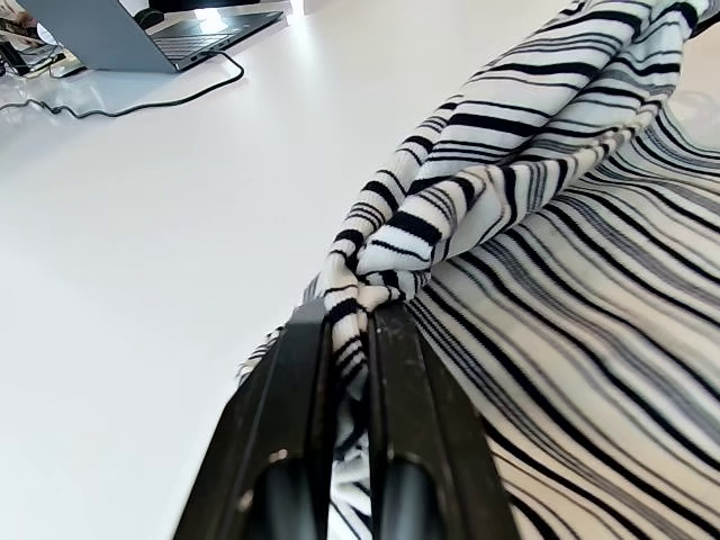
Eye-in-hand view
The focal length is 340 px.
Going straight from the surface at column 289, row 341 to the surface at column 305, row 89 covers 15.1 inches.
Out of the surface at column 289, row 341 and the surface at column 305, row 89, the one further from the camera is the surface at column 305, row 89.
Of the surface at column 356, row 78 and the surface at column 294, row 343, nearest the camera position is the surface at column 294, row 343.
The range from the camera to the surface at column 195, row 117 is 15.1 inches.
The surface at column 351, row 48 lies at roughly 16.6 inches from the camera.
